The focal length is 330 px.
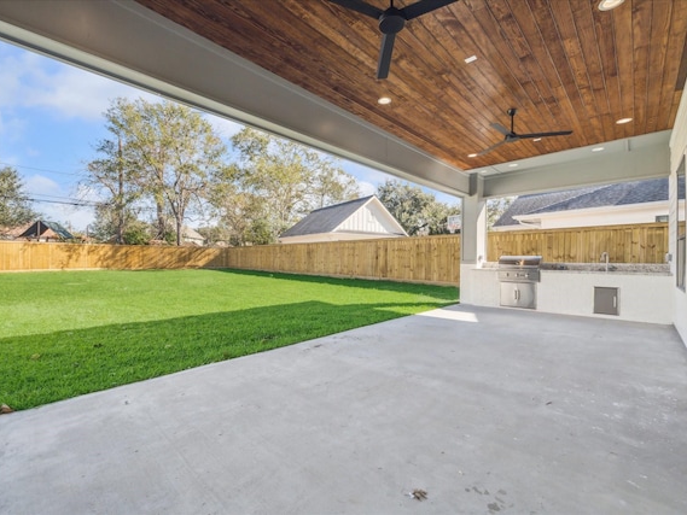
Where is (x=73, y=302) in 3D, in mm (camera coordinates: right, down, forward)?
(-5131, 847, 6253)

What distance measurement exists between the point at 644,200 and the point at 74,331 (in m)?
12.1

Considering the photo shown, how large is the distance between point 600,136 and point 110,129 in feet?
67.1

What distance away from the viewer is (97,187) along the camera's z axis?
17.5 m

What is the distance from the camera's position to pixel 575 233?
6.71m

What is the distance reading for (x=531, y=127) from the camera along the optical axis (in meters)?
4.43

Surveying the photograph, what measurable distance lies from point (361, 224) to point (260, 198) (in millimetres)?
7351

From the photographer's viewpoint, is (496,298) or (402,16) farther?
(496,298)

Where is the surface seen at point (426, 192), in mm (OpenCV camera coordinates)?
(5542, -4337, 22195)

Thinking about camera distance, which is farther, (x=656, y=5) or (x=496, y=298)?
(x=496, y=298)

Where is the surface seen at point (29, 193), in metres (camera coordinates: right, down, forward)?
(-17.72, -3.62, 18.58)

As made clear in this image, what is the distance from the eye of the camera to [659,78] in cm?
323

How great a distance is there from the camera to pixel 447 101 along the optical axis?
3.68 meters

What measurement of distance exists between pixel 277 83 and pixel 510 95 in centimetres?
244

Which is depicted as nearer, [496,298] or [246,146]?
[496,298]

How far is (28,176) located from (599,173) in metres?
26.1

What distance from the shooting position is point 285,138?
363 cm

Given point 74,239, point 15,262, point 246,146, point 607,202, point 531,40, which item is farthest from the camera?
point 246,146

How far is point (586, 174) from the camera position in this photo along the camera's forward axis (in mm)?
5763

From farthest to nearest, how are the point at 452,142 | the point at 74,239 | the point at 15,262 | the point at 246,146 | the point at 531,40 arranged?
1. the point at 246,146
2. the point at 74,239
3. the point at 15,262
4. the point at 452,142
5. the point at 531,40

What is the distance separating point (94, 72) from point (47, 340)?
2900mm

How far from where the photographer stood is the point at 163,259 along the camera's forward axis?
56.4 feet

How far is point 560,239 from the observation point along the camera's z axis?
22.8 ft
